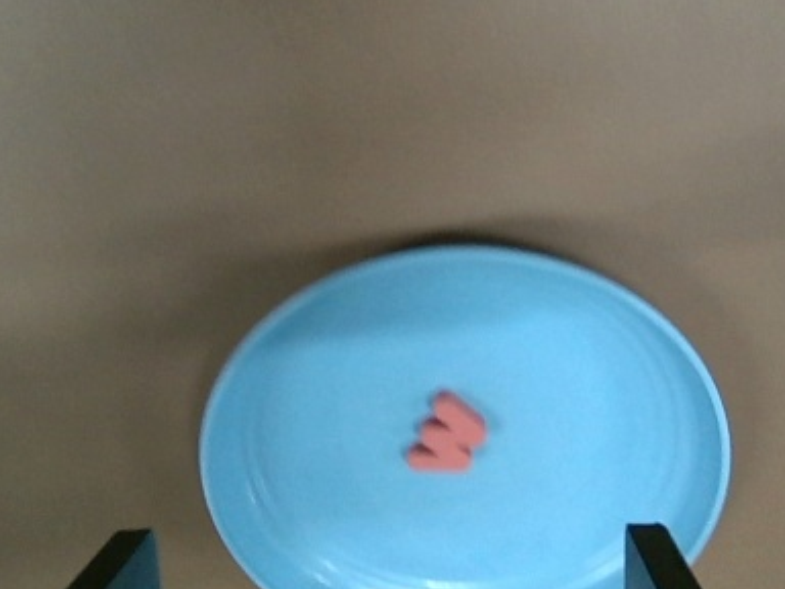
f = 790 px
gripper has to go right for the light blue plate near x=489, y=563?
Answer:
yep
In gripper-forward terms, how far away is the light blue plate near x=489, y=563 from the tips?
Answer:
16.3 centimeters
